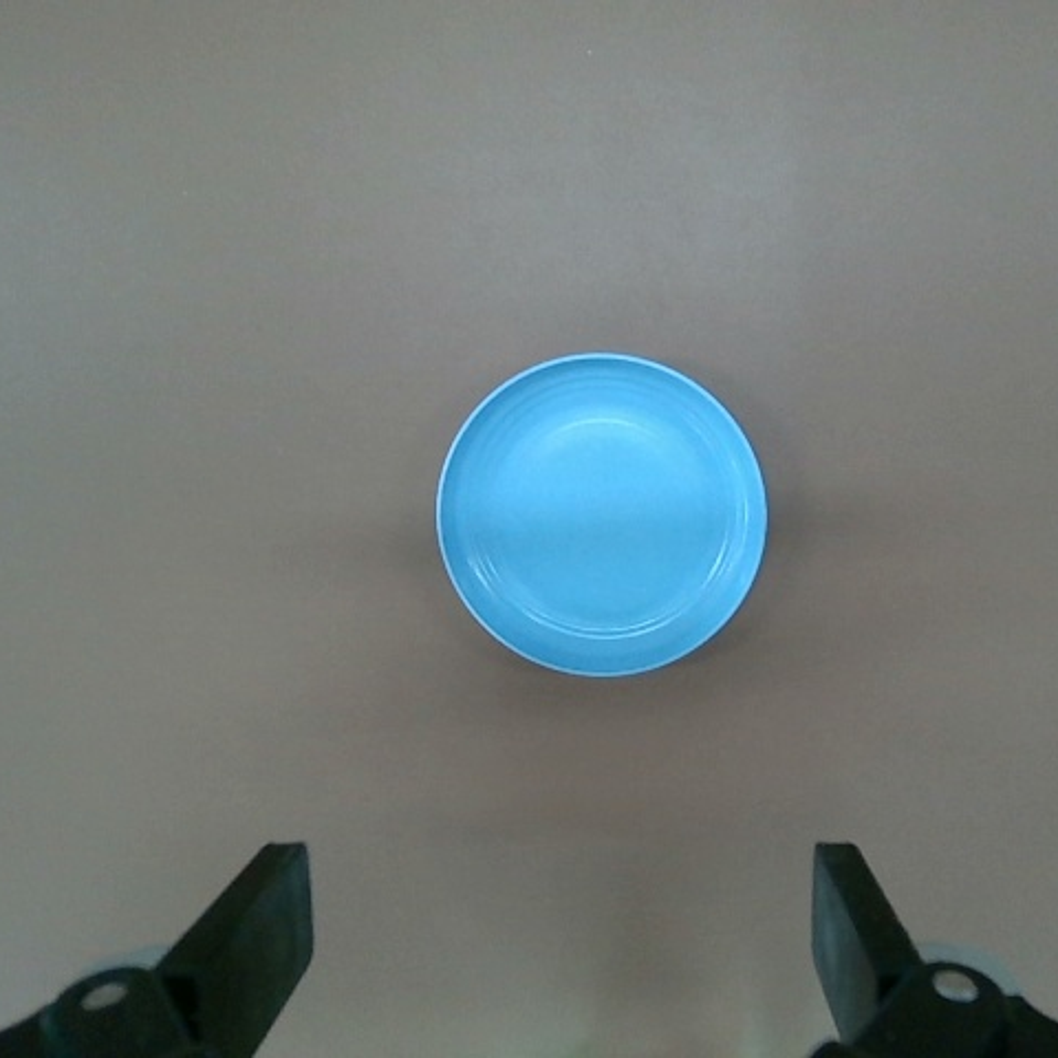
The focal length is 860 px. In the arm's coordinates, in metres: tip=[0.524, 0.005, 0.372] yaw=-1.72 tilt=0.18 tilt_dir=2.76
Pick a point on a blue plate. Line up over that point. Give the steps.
Blue plate: at (602, 501)
Spot straight below the gripper: (624, 483)
Gap right in the picture ≈ -0.013 m
Gap up in the picture ≈ -0.010 m
Picture right, in the arm's axes = (cos(yaw), sin(yaw)) = (cos(-1.72), sin(-1.72)) = (-0.149, -0.989)
Picture up, in the arm's axes = (-sin(yaw), cos(yaw)) = (0.989, -0.149)
Move = gap right × picture right + gap up × picture up = -0.013 × (-0.149, -0.989) + (-0.010) × (0.989, -0.149) = (-0.008, 0.014) m
Goal = tip + move = (0.524, 0.005) + (-0.008, 0.014) = (0.516, 0.019) m
Length of the move = √((-0.008)² + 0.014²) = 0.016 m
Lined up before moving (within 0.02 m)? 0.016 < 0.02, so yes
